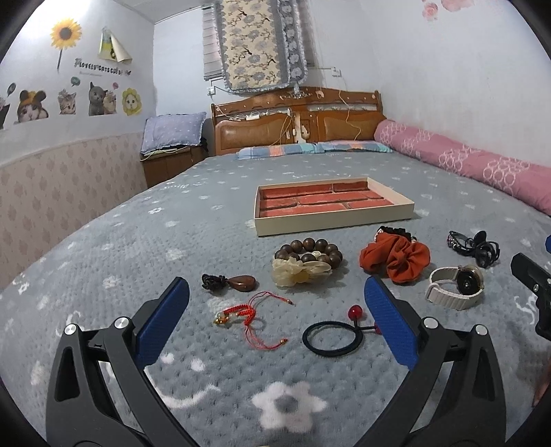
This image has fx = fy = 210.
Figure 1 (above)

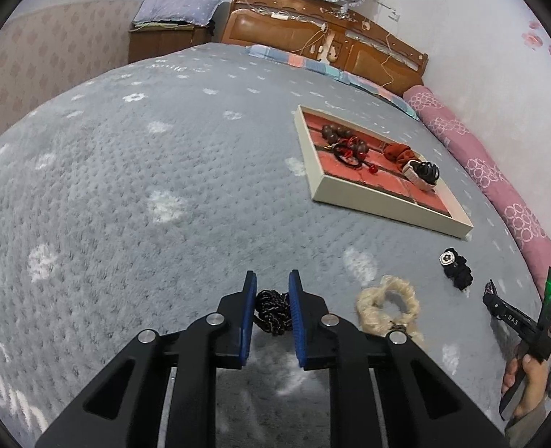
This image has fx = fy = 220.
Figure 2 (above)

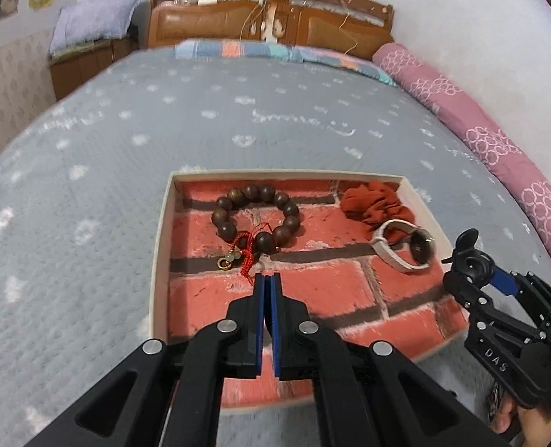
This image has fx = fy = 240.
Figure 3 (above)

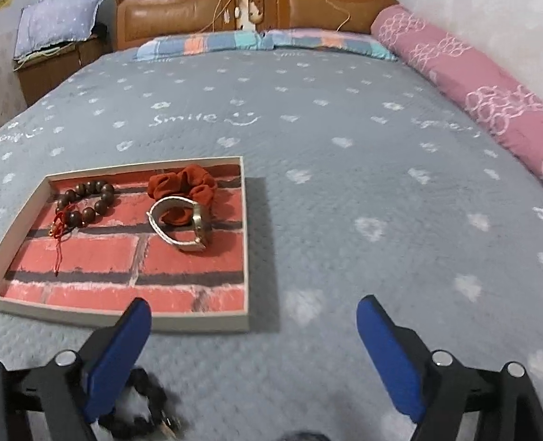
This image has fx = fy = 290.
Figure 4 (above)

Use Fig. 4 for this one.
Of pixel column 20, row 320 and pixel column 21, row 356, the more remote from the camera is pixel column 20, row 320.
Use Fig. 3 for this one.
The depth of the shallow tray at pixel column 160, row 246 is 18.8 cm.
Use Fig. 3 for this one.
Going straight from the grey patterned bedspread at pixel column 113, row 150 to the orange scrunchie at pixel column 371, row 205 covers 40.4 cm.
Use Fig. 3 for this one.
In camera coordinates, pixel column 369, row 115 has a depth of 60.3 cm.
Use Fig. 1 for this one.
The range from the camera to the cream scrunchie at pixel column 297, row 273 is 23.4 cm.
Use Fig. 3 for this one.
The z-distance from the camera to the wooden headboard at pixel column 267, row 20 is 113.7 cm.
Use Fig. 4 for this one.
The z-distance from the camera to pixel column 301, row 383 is 21.1 cm.
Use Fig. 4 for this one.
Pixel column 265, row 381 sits 21.4 cm from the camera.
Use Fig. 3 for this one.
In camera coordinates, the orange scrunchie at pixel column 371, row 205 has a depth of 26.0 cm.
